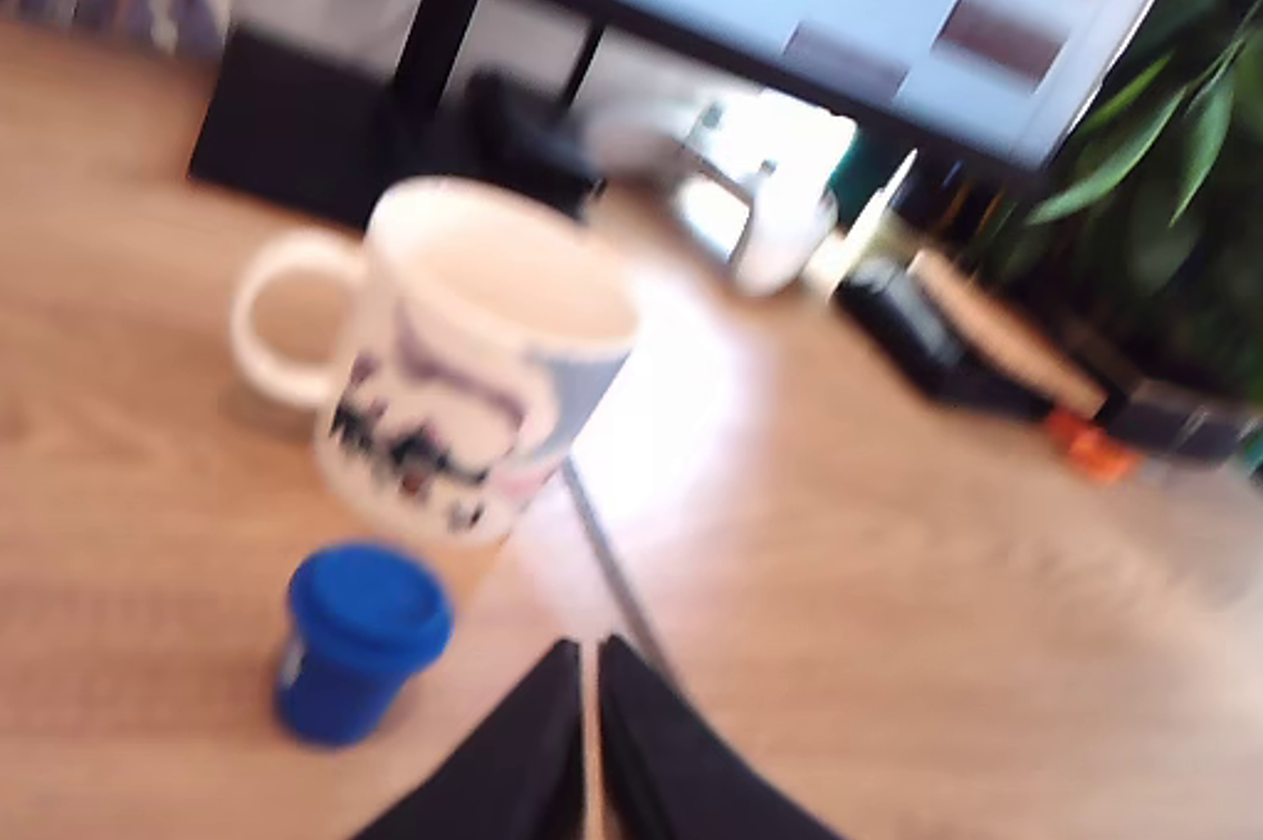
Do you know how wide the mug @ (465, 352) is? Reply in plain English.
Roughly 0.099m.
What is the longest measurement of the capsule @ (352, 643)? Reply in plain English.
Around 0.046m, longest side.
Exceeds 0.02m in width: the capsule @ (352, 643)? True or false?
true
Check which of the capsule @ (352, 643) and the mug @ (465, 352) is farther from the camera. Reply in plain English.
My answer is the mug.
